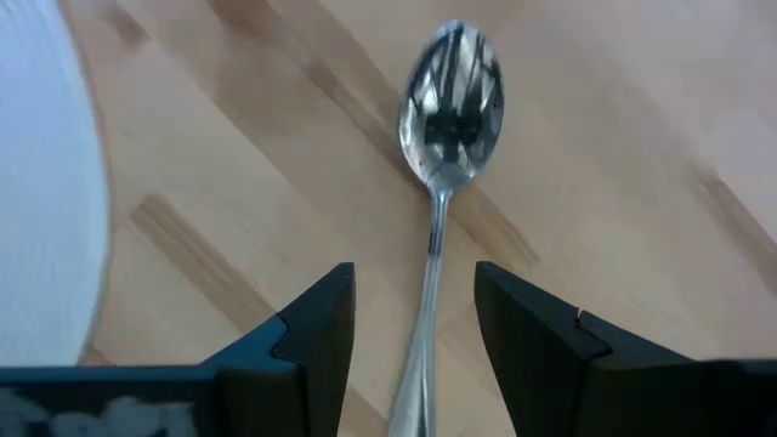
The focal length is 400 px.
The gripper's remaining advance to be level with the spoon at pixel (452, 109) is 54 millimeters.
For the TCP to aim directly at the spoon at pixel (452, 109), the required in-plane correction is 13 millimeters right and 41 millimeters up.
